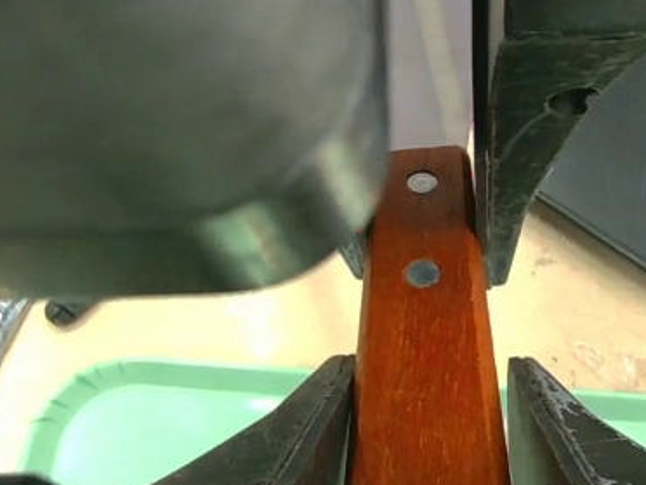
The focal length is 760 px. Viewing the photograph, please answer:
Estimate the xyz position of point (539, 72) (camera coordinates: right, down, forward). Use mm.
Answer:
(29, -23, 99)

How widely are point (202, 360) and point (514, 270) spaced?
0.181 meters

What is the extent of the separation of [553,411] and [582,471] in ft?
0.075

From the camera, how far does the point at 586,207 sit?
45.1 cm

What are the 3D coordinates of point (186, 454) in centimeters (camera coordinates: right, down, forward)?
(-6.6, 10.5, 38.8)

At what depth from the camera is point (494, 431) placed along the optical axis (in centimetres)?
11.7

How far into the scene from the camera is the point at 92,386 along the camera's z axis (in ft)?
1.303

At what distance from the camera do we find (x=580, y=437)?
0.093m

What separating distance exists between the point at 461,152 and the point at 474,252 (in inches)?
1.37

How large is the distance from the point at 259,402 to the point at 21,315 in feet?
0.427

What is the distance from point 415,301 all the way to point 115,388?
0.294m

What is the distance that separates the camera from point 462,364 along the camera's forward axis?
0.127 metres

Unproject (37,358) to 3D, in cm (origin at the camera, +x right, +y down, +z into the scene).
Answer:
(-14.2, 5.9, 40.9)

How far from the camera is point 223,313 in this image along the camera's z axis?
1.375ft

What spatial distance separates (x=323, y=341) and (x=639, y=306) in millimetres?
187

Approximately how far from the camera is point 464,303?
138mm

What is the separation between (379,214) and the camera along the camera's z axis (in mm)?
162

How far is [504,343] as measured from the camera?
1.360ft
